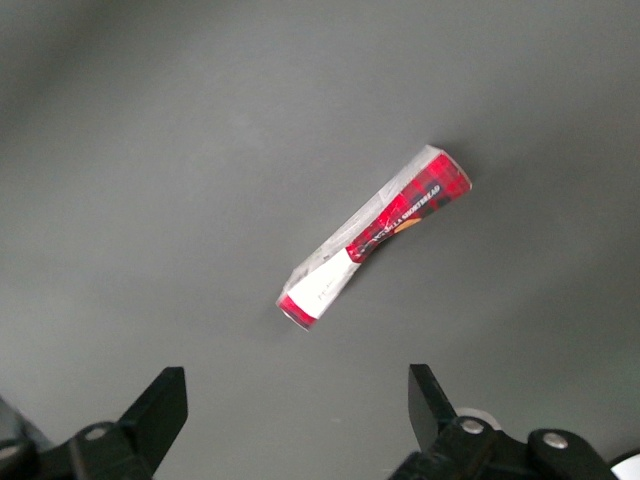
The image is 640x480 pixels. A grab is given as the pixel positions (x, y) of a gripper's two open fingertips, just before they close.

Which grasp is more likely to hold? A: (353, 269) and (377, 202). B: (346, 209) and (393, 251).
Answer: B

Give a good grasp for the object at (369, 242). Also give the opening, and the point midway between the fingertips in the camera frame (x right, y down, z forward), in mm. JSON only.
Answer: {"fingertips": [[352, 202], [377, 269]], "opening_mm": 69, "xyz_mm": [39, -8, 360]}

